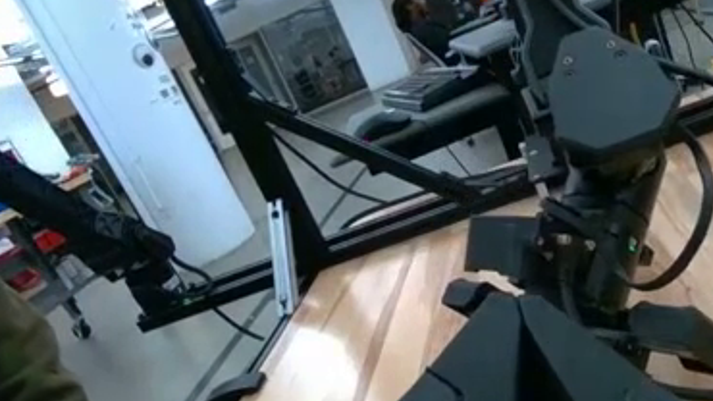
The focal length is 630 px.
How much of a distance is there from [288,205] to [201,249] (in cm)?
356.0

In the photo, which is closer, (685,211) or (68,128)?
(685,211)

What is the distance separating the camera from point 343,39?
16.833 feet

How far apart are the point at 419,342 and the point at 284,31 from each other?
478.0cm

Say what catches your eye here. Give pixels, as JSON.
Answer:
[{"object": "person", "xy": [29, 380]}]

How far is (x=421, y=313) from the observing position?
22.70 inches

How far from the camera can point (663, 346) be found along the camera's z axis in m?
0.300

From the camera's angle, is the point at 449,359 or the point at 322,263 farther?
the point at 322,263

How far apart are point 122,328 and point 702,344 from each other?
431.8cm

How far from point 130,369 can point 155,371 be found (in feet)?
0.925

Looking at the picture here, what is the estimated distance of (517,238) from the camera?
13.36 inches

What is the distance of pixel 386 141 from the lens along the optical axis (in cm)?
114.5

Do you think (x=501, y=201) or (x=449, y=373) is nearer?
(x=449, y=373)

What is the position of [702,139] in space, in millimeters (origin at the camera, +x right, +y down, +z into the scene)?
(387, -69, 658)

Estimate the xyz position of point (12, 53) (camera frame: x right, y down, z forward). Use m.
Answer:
(-2.217, -0.962, 4.547)

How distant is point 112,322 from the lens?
445.5 centimetres

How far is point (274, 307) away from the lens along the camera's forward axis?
77.1cm

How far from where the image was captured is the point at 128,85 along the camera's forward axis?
385.3 centimetres
